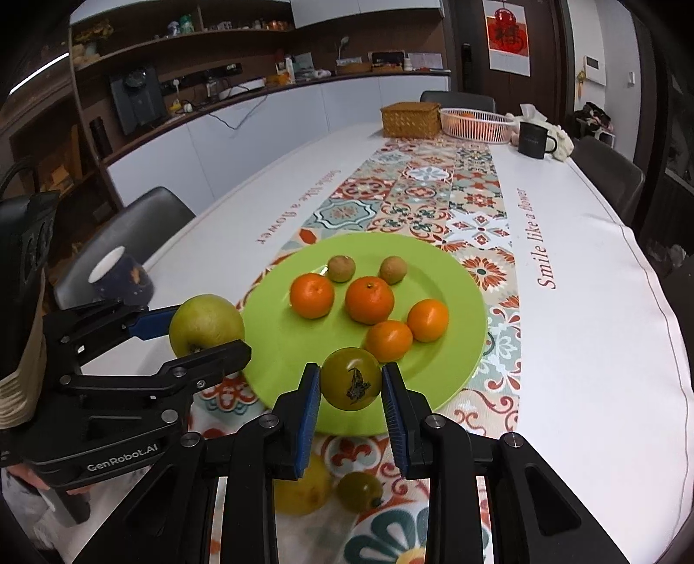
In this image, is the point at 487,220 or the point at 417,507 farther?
the point at 487,220

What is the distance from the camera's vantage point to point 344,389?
0.363 ft

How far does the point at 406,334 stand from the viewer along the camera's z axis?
19.0 cm

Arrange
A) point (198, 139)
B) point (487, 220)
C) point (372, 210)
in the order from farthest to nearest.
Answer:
1. point (198, 139)
2. point (372, 210)
3. point (487, 220)

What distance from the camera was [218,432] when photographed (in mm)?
179

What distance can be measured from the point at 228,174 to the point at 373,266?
1.11 m

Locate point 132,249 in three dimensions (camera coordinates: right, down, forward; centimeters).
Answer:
(-44.8, -10.1, 40.5)

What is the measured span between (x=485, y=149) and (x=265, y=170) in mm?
589

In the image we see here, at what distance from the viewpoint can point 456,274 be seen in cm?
23.8

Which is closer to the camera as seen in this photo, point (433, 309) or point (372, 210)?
point (433, 309)

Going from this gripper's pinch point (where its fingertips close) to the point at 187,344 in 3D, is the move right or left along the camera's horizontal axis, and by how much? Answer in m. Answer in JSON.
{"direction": "left", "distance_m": 0.094}

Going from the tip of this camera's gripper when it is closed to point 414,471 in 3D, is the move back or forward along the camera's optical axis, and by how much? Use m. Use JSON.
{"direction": "back", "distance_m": 0.065}

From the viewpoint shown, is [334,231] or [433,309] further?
[334,231]

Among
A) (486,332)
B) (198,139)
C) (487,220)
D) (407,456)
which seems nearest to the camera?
(407,456)

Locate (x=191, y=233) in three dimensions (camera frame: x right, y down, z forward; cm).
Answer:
(-31.0, -12.6, 44.1)

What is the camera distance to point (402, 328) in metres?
0.19

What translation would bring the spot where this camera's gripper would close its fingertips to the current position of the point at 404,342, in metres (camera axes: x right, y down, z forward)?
(0.037, -0.005, 0.060)

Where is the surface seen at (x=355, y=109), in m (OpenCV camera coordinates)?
(0.031, -1.325, 1.543)

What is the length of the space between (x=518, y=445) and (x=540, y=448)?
131 millimetres

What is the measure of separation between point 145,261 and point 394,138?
726mm

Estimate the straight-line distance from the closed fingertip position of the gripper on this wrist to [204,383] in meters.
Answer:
0.07

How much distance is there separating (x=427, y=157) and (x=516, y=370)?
0.52 metres

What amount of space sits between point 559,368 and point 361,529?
200 millimetres

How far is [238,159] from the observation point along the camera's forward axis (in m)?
1.07

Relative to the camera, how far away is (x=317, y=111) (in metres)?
1.50

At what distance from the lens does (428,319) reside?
7.67 inches

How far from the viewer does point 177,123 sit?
716 millimetres
